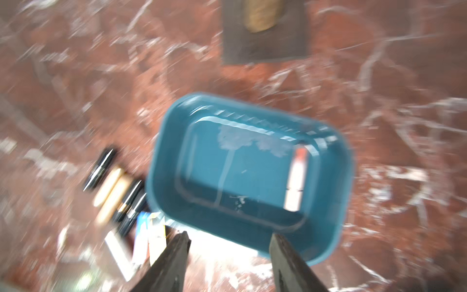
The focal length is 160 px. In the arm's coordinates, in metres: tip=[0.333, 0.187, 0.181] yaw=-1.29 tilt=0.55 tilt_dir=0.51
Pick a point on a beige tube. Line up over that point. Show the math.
Beige tube: pixel (117, 171)
Where the gripper would land: (244, 187)
Error right in the picture ≈ -0.212 m
Error up in the picture ≈ 0.022 m
Picture right, in the arm's axes = (cos(yaw), sin(yaw)) = (cos(-1.29), sin(-1.29)) = (0.277, -0.961)
Picture up, in the arm's axes = (-sin(yaw), cos(yaw)) = (0.961, 0.277)
Move = error right × picture right + error up × picture up = -0.212 × (0.277, -0.961) + 0.022 × (0.961, 0.277) = (-0.038, 0.210) m
Goal = tip + move = (0.333, 0.187) + (-0.038, 0.210) = (0.295, 0.397) m
Distance to move = √((-0.038)² + 0.210²) = 0.213 m
Lined up before the move (within 0.02 m)? 0.213 ≥ 0.02, so no
